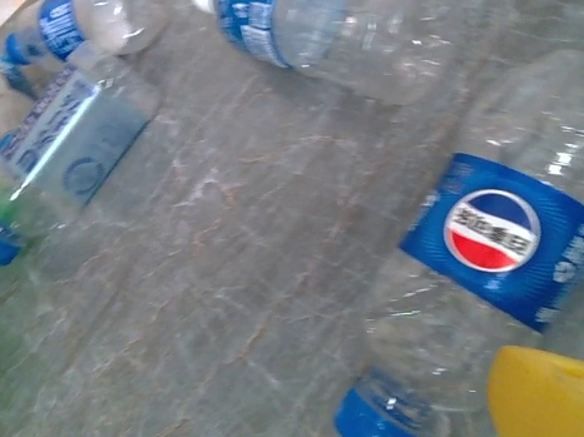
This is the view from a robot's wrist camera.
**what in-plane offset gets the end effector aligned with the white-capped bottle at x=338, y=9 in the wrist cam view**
4.3 centimetres right, 4.8 centimetres up

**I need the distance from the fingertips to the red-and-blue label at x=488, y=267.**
9.8 centimetres

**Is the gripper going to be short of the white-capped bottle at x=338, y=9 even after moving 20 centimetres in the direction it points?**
no

